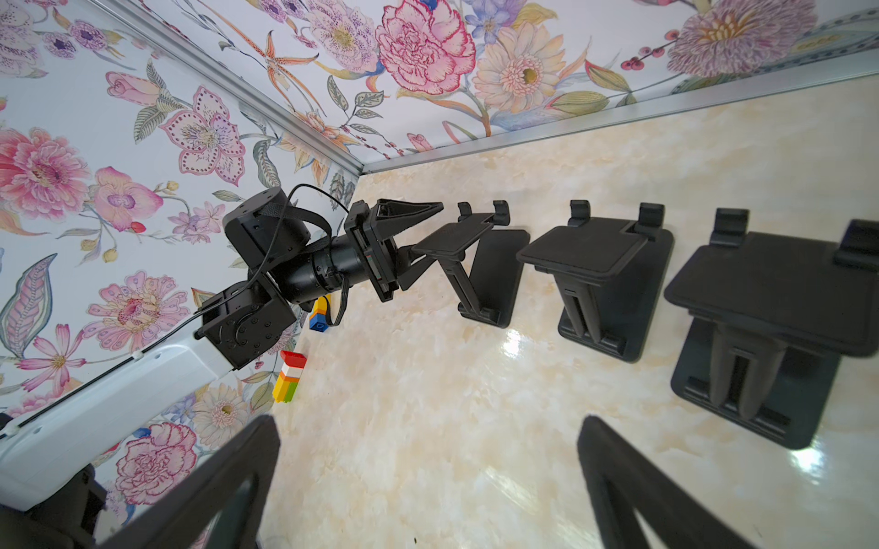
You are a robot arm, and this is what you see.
Question: Robot self-check: advance 50 mm in gripper direction; still short of the base plate at <785, 420>? (yes/no)
Answer: yes

Question: How far from the tips of my gripper is the black stand at <605, 258>? In millimeters, please. Number only.
Answer: 163

Question: Determine the left-right offset of the base plate at <785, 420> from the fingertips. In millimeters, please. Number only. Count right as positive.
Answer: 215

